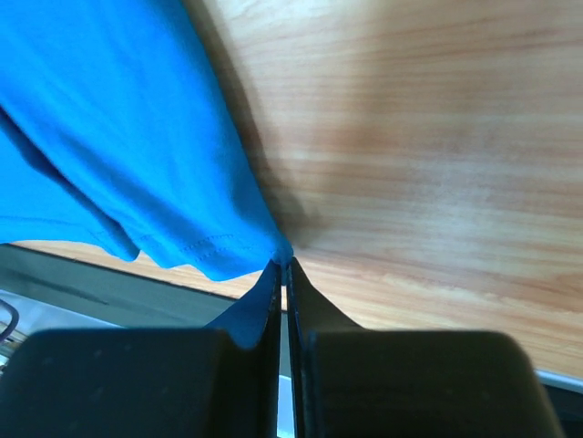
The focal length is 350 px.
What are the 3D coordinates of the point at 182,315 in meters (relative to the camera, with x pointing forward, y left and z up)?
(0.265, 0.079, -0.074)

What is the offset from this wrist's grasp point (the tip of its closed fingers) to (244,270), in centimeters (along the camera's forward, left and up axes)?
(1.4, 1.9, -0.4)

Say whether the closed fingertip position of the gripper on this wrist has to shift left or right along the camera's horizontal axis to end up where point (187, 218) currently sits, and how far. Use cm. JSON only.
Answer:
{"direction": "left", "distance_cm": 4.1}

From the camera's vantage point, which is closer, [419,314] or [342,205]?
[342,205]

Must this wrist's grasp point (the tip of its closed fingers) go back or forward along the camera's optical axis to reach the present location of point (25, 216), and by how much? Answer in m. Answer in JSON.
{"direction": "forward", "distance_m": 0.058}

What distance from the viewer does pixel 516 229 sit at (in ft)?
0.337

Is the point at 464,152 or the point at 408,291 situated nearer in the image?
the point at 464,152

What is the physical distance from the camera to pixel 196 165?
116mm

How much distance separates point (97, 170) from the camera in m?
0.140

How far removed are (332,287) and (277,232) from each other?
1.93 inches

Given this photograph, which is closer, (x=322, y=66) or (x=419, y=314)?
(x=322, y=66)

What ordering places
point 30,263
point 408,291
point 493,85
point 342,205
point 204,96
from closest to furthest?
point 493,85, point 204,96, point 342,205, point 408,291, point 30,263

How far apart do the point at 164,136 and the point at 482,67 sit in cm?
9.1

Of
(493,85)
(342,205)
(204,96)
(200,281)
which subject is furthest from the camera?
(200,281)

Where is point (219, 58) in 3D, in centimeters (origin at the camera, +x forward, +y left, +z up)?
(9.1, 1.8, 4.1)

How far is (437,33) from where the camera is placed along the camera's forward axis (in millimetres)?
70

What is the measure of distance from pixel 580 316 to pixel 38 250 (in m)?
0.332

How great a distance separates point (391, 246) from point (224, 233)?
0.065m

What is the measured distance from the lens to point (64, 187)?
159 millimetres

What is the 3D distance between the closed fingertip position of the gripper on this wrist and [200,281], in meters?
0.081

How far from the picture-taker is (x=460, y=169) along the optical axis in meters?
0.093

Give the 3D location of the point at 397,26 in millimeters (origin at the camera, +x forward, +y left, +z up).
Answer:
(72, -23, 39)

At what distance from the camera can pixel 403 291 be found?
5.85 inches

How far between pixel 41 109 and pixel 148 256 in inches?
3.97

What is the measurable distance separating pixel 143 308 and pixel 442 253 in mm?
245

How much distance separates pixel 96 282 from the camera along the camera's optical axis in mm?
277

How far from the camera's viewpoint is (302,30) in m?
0.079
